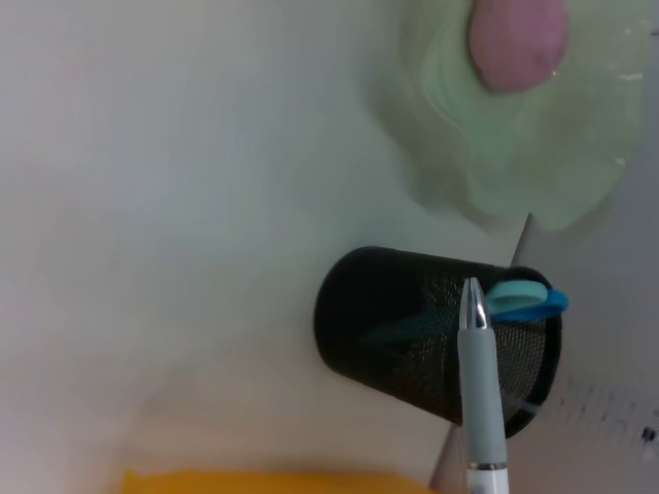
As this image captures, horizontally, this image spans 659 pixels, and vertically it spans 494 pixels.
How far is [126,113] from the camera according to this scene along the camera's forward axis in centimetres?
26.8

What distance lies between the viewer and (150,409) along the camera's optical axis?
11.49 inches

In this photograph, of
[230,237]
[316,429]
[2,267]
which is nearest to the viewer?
[2,267]

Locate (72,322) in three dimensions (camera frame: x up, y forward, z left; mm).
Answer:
(-31, 265, 111)

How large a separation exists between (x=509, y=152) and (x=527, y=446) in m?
0.191

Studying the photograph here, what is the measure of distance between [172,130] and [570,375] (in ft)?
0.919

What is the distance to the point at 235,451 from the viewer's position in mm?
325

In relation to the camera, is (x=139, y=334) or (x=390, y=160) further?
(x=390, y=160)

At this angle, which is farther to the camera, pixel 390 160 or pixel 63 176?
pixel 390 160

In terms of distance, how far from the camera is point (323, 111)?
1.095ft

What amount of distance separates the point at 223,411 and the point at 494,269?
153mm

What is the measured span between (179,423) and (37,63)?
17.2cm

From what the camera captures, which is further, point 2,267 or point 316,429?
point 316,429

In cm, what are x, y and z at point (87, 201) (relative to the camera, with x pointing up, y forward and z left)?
(2.0, 26.2, 10.4)

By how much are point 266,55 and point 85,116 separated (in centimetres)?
9.4

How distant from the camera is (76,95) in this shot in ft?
0.837

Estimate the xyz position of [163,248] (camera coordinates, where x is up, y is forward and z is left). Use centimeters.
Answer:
(0.0, 28.5, 7.9)

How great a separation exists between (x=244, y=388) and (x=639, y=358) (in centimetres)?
23.0

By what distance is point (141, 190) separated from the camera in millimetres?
276

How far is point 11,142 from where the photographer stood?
0.795 ft

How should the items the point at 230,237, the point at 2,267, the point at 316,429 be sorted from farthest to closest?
the point at 316,429, the point at 230,237, the point at 2,267

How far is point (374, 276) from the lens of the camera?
0.331m

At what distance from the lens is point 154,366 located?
29.0cm
